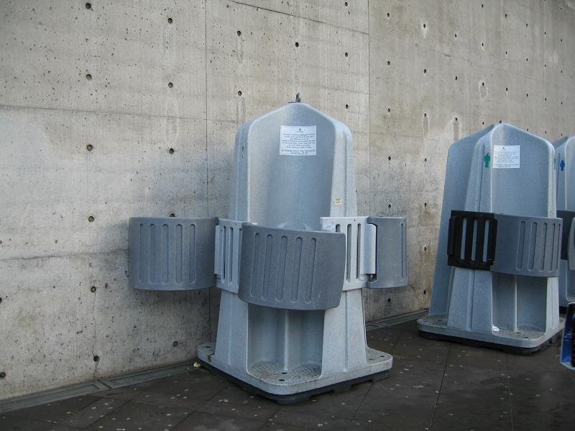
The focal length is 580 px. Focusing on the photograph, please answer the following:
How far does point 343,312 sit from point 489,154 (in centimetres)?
193

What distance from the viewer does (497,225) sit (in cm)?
446

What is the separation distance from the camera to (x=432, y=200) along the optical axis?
607cm

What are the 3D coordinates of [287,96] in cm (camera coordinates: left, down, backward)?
(0, -97, -470)

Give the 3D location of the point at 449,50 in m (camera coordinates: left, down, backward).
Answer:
(-1.73, -1.76, -6.17)

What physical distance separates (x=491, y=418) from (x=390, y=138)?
9.97 feet

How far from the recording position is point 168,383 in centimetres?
372

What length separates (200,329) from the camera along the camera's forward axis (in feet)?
14.1

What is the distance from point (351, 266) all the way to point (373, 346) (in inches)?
49.8

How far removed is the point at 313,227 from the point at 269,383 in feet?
3.32

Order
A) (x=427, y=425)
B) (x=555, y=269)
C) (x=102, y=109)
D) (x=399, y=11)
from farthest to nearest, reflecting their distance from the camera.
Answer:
(x=399, y=11) > (x=555, y=269) > (x=102, y=109) > (x=427, y=425)

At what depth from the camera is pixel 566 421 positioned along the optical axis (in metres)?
3.12

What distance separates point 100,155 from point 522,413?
118 inches

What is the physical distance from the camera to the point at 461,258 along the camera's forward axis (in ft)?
15.2

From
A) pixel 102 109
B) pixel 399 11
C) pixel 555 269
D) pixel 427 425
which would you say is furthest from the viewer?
pixel 399 11

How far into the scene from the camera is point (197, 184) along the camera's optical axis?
4.23 meters

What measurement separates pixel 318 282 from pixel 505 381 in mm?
1540

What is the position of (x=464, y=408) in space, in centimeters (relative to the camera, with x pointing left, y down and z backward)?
(-102, 111, -331)

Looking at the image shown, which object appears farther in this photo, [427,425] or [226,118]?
[226,118]

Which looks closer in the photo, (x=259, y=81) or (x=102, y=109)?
(x=102, y=109)

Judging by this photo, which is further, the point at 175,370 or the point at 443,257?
the point at 443,257

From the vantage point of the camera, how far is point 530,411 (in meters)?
3.26

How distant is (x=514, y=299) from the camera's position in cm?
469
